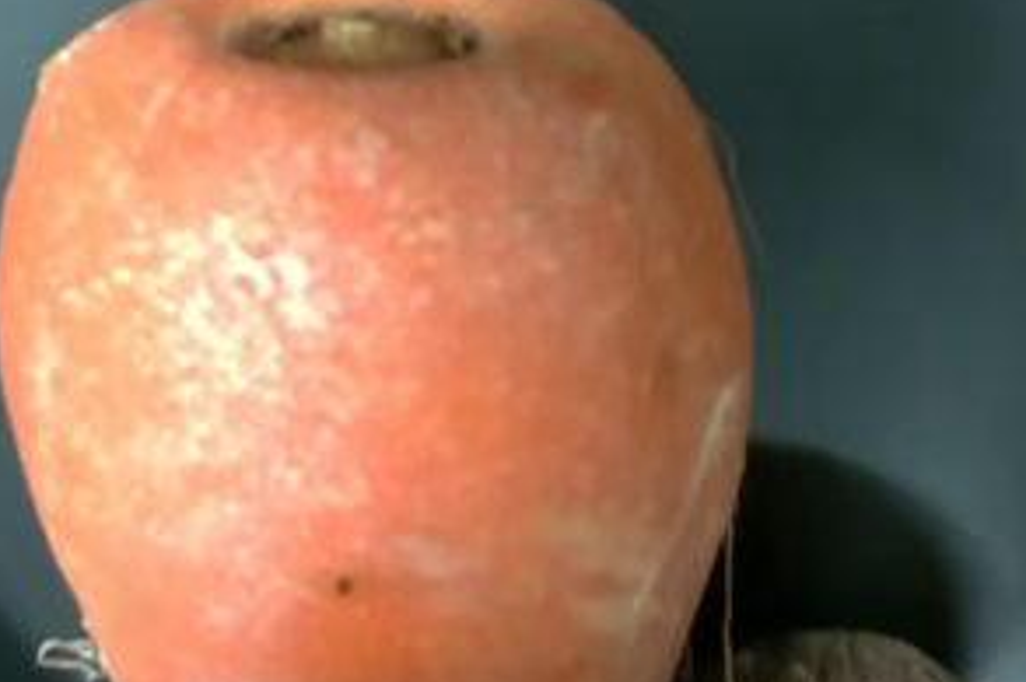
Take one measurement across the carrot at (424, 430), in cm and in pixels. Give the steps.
Real span ≈ 4.8 cm
Edges: (15, 430), (744, 430)
Apparent span = 744 - 15 = 729 px
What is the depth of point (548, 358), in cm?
6.4
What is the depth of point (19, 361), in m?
0.07
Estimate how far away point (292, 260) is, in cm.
6.2
